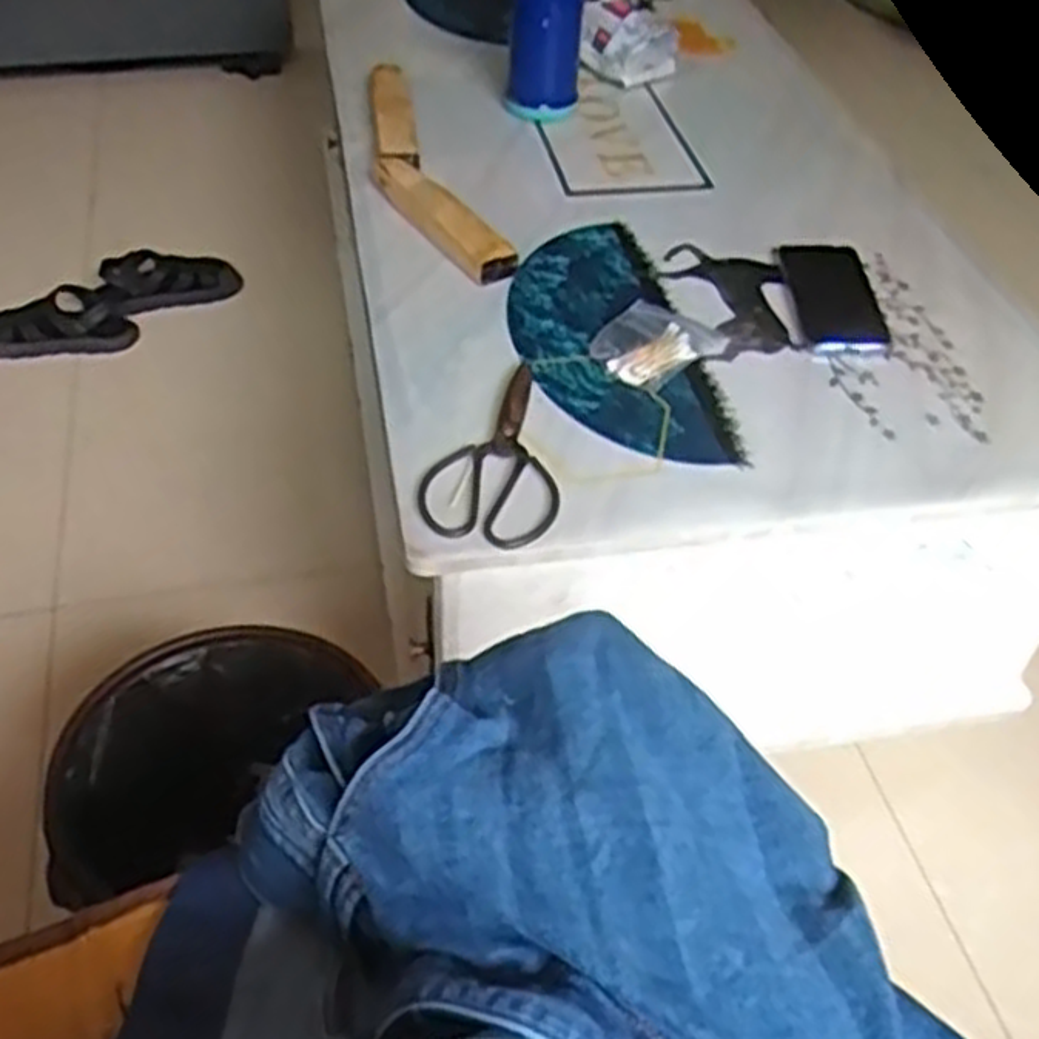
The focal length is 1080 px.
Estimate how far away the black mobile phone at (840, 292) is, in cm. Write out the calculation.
Edges: (776, 249), (887, 350)
True size parallel to the image plane: about 13.6 cm
Apparent size = sqrt((887 - 776)^2 + (350 - 249)^2) = 150 px
Distance = focal length * true size / apparent size = 1080 * 13.6 / 150 = 97.9 cm
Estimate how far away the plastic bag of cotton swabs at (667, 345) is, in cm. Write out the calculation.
Edges: (589, 352), (728, 340)
True size parallel to the image plane: about 12.0 cm
Apparent size = sqrt((728 - 589)^2 + (352 - 340)^2) = 140 px
Distance = focal length * true size / apparent size = 1080 * 12.0 / 140 = 92.6 cm
